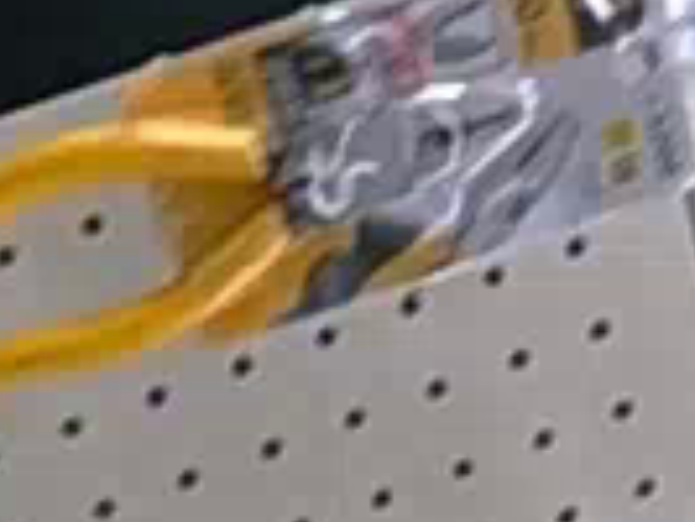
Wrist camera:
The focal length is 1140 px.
Query: Estimate the distance from the camera to the yellow-handled pliers @ (164, 148).
Result: 10.5 in.
Query: What depth does the camera see the point at (582, 169) at?
Result: 11.7 in.
Query: By what amount is the point at (190, 456) deeper than the point at (258, 169)?
Result: 3.6 in.
Query: I need the actual distance from the point at (258, 169) to the yellow-handled pliers @ (164, 148), not the on-screen one.
Result: 0.9 in.
Query: i need the depth for the point at (368, 456)
Result: 14.7 in.
